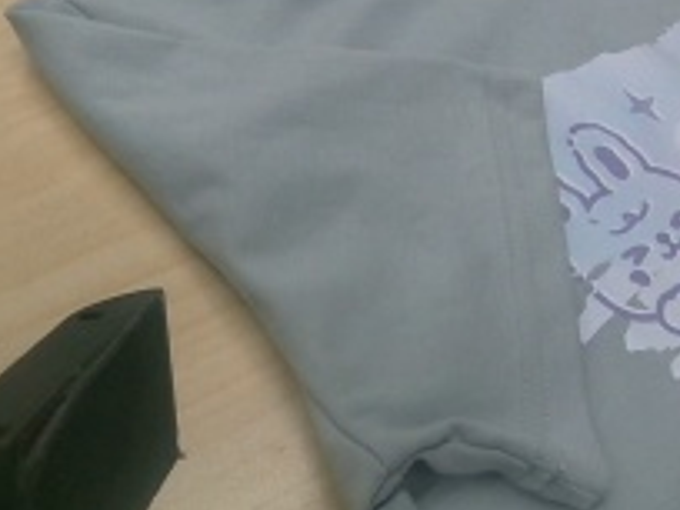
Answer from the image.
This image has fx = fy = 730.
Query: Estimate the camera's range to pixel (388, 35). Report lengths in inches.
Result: It's roughly 9.8 inches from the lens.
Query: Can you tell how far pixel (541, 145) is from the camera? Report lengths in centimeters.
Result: Looks like 22.4 centimeters.
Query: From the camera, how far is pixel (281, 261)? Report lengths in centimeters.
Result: 18.2 centimeters from the camera.
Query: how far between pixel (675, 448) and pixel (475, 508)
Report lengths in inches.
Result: Approximately 2.1 inches.
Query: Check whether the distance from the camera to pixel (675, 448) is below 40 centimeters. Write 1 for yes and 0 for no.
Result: 1
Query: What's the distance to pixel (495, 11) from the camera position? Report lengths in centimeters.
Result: Pixel (495, 11) sits about 26.0 centimeters away.
